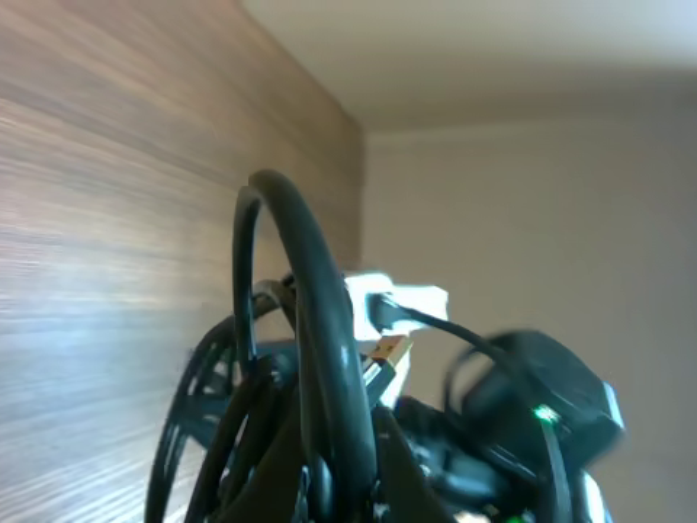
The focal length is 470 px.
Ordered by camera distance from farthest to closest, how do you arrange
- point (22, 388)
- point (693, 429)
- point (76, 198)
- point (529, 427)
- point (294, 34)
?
point (693, 429), point (294, 34), point (76, 198), point (22, 388), point (529, 427)

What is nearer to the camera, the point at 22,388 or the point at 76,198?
the point at 22,388

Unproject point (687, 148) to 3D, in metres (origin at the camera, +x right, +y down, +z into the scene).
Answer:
(0.613, -0.204, 0.852)

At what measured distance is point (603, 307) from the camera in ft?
2.898

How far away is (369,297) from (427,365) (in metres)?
0.767

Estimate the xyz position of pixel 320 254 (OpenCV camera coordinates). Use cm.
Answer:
(-0.5, -0.1, 8.0)

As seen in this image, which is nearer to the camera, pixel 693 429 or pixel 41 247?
pixel 41 247

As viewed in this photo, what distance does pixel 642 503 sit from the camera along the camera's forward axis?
843 millimetres

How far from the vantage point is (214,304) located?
0.557 meters

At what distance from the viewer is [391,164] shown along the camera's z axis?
3.402 ft

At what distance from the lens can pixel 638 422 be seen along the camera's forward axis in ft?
2.803

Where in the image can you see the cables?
(310,327)

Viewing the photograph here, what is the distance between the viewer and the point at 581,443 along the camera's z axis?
25.0cm

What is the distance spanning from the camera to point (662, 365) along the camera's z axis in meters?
0.847

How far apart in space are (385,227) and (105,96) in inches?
27.32

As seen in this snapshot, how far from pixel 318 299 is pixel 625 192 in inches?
38.27

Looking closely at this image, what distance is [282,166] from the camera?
707 mm

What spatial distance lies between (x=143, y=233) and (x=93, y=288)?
75 millimetres
